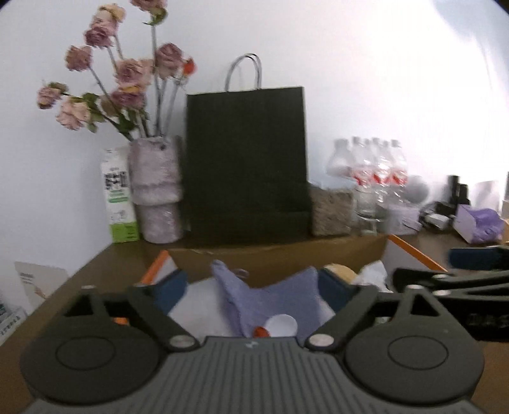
Before the grasp: does the black paper bag fit within a 7 inches grip aperture? -> no
How far is the purple cloth located at [294, 296] from me, looking through this camera? -> 9.0 inches
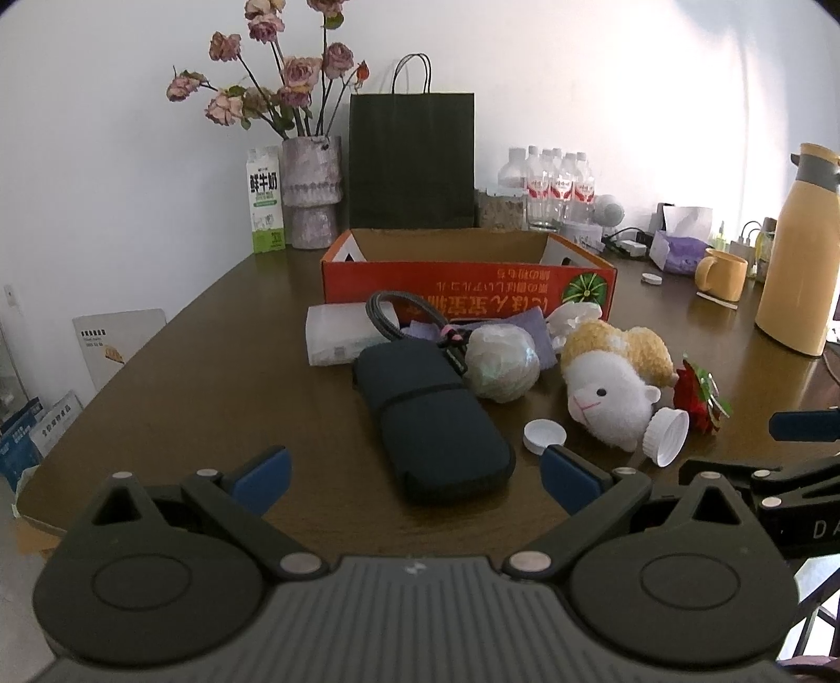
Before the grasp: does the dark pouch located at [447, 451] fit within a 4.4 inches grip aperture? -> yes
How far is the cardboard box located at [471, 273] from me, looking through this camera? -> 15.7 inches
